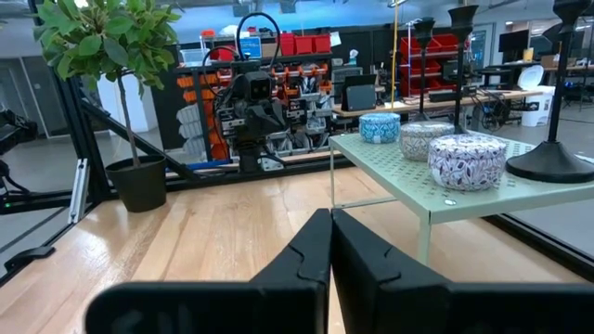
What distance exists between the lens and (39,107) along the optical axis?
3.79 m

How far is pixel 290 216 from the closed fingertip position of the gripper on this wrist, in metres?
0.45

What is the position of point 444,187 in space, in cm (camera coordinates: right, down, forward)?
(13.1, 1.6, 27.3)

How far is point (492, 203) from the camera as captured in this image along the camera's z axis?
24.0cm

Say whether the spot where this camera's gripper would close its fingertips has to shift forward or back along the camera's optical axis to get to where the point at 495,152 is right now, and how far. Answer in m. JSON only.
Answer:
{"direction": "forward", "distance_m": 0.134}

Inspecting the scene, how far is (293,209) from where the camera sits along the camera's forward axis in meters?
0.58

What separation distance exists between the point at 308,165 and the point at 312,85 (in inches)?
67.16

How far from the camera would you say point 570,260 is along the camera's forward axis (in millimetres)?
351

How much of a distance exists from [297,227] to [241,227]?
3.91 inches

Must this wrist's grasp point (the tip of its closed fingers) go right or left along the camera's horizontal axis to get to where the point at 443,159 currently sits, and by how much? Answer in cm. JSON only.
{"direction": "right", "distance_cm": 11.4}

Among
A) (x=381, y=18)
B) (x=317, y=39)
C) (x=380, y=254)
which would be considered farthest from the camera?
(x=381, y=18)

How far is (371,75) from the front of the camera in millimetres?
2367

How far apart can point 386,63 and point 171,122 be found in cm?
235.0

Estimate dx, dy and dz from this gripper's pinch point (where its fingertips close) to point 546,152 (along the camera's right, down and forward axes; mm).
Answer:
(221, -35, 172)

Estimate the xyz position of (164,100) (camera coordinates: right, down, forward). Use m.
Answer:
(-1.473, -0.755, 3.271)

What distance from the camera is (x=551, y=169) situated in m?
0.27

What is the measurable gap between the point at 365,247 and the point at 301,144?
246.8cm

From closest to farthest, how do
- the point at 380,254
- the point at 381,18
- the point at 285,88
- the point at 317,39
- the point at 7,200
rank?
the point at 380,254
the point at 7,200
the point at 317,39
the point at 285,88
the point at 381,18

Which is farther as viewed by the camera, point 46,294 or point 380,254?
point 46,294

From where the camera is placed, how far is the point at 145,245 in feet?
1.64

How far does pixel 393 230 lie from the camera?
1.551 ft

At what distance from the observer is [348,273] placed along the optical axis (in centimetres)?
7.8

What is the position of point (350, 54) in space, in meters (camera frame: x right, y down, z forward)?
(0.417, -0.957, 2.490)

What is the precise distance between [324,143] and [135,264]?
2167mm

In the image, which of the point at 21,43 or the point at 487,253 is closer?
the point at 487,253

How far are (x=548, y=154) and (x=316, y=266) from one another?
31.6 centimetres

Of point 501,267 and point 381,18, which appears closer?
point 501,267
